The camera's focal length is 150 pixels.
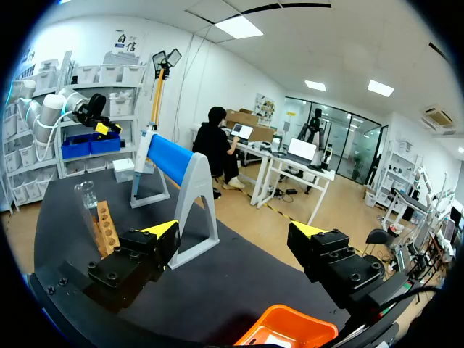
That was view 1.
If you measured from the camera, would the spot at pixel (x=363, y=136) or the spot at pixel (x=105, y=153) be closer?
The spot at pixel (x=105, y=153)
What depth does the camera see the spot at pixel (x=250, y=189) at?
About 2.5 m
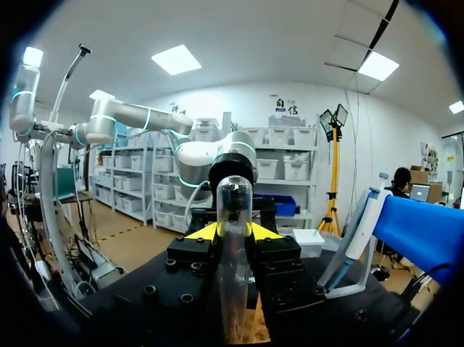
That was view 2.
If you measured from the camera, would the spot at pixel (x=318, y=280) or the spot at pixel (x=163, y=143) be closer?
The spot at pixel (x=318, y=280)
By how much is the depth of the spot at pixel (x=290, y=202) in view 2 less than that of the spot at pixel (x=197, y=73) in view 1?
0.6 m
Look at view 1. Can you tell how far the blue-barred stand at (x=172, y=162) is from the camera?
About 0.3 m
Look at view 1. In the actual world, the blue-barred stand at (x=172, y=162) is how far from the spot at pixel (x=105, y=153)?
About 1.8 m
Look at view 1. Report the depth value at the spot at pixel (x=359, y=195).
About 3.0 m
